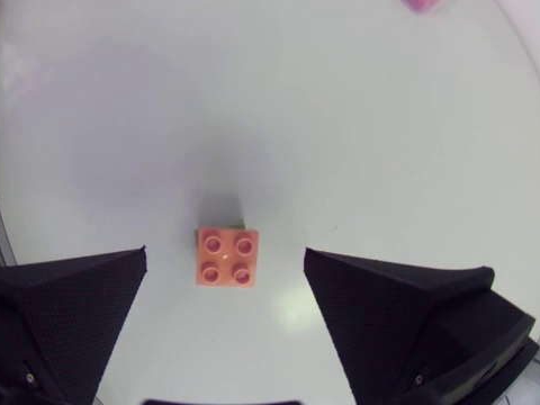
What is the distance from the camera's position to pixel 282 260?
0.174 metres

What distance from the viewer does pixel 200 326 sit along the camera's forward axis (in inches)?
6.60

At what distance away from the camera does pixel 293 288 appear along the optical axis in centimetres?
17.5

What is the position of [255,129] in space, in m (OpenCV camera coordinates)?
(-0.009, -0.050, 0.170)

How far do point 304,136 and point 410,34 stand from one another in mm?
173

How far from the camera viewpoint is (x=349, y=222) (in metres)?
0.180

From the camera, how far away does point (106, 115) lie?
155mm

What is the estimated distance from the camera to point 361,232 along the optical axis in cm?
18.1

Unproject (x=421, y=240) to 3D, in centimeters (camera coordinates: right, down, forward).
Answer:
(13.0, 3.3, 18.9)

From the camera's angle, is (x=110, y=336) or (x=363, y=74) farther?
(x=363, y=74)

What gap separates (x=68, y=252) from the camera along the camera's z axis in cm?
15.2

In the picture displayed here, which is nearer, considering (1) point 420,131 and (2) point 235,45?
(2) point 235,45

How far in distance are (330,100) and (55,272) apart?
0.621 ft

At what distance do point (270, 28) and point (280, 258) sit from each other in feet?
0.578

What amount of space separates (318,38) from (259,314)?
8.59 inches

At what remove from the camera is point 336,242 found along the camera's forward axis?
0.179m

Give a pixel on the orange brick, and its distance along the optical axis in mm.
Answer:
(227,258), 134 mm
